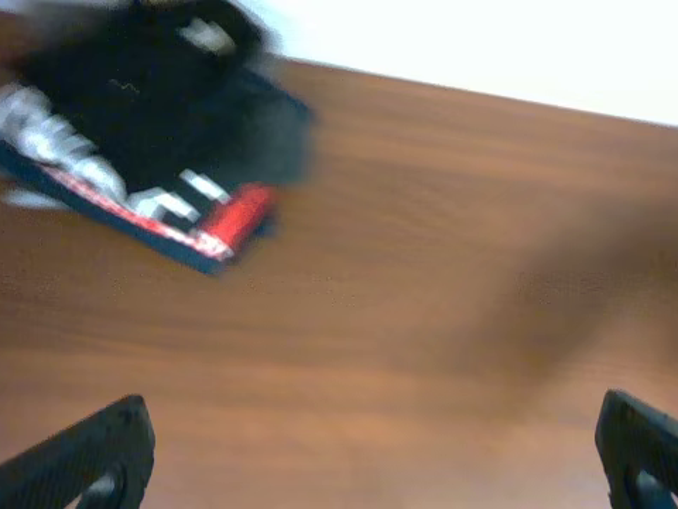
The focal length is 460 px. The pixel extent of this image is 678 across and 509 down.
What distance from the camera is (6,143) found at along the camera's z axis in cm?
50.3

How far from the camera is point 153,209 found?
489 mm

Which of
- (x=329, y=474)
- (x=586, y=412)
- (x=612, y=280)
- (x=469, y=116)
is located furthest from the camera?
(x=469, y=116)

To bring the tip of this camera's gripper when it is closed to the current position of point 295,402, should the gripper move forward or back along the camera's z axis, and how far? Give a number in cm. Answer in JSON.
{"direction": "forward", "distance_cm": 40.7}

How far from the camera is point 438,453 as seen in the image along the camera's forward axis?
0.499 meters

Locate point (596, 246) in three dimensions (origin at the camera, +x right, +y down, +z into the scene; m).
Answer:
(0.370, -0.011, 0.627)

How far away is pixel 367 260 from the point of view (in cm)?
57.3

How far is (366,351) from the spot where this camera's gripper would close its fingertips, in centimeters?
44.4

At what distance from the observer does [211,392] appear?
19.50 inches

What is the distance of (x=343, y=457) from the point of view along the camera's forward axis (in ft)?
1.596

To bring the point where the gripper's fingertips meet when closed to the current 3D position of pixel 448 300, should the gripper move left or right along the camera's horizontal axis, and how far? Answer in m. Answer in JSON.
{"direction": "right", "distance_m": 0.131}

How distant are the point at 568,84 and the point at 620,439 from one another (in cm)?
71.9

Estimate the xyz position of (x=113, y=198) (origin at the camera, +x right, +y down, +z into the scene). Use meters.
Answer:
(-0.230, -0.057, 0.490)

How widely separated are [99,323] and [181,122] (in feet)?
0.754

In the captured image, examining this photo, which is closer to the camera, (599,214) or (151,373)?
(151,373)

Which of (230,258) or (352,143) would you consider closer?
(230,258)

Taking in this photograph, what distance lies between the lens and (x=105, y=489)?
0.086 meters

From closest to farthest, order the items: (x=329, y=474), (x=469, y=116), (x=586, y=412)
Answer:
(x=329, y=474) < (x=586, y=412) < (x=469, y=116)

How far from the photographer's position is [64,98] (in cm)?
49.1

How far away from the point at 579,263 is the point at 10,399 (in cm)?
68.2

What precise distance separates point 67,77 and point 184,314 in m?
0.276

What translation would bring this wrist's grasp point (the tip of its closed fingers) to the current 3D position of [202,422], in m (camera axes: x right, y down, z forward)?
(-0.147, 0.138, 0.388)

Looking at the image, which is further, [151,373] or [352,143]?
[352,143]

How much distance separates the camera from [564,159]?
0.677 m

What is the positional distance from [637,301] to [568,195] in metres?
0.178

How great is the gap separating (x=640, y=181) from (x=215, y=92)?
637 mm

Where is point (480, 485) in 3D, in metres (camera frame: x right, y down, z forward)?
(0.157, 0.255, 0.491)
